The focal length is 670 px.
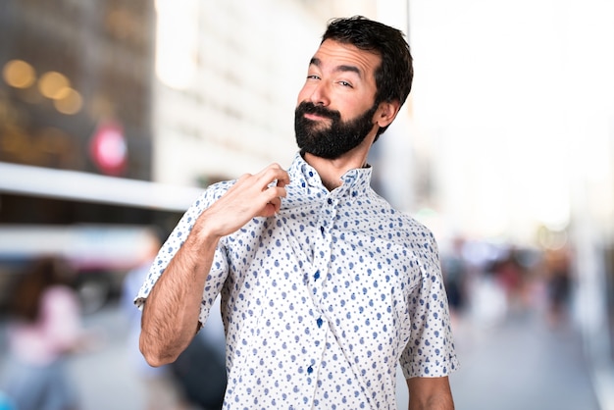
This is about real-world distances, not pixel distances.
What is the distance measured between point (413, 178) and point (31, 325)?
39.9 feet

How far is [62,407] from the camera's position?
13.6 feet

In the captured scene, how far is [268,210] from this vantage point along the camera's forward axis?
3.71 ft

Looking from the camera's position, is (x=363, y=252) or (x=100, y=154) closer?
(x=363, y=252)

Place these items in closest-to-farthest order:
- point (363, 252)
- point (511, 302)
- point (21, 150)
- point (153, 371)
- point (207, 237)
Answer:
point (207, 237), point (363, 252), point (153, 371), point (21, 150), point (511, 302)

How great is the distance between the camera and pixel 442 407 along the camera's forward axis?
4.51 feet

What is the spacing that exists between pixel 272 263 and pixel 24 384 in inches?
131

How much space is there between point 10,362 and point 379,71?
3.67m

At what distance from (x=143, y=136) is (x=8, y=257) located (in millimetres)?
2234

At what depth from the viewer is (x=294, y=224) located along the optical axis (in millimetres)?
1297

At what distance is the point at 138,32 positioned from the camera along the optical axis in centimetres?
715

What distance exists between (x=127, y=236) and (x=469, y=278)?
5740mm

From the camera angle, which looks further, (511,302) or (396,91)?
(511,302)

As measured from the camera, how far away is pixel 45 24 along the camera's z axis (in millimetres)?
6484

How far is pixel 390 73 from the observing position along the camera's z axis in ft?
4.57

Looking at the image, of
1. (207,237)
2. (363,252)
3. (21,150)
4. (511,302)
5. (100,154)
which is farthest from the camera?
(511,302)

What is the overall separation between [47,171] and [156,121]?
1581mm

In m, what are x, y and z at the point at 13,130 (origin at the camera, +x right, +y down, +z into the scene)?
(-2.70, -0.68, 6.20)

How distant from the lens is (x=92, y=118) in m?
7.35

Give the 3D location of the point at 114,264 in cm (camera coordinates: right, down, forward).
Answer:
(-239, 74, 837)

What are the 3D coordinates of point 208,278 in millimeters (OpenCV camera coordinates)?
(-174, 129, 1191)

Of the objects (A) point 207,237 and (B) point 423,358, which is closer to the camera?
(A) point 207,237

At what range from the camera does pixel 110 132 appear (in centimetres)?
780
